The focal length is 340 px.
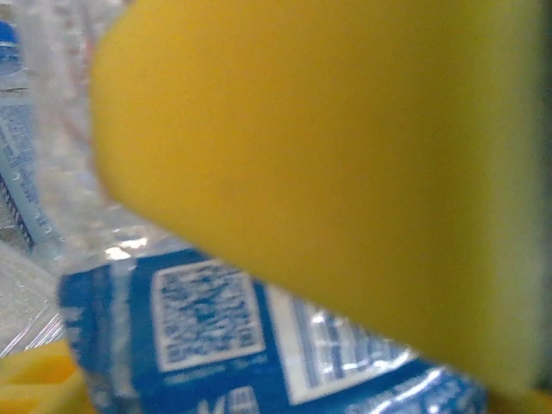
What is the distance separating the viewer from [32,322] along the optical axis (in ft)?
0.616

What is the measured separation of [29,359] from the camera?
2.69 inches

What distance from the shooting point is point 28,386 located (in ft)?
0.194
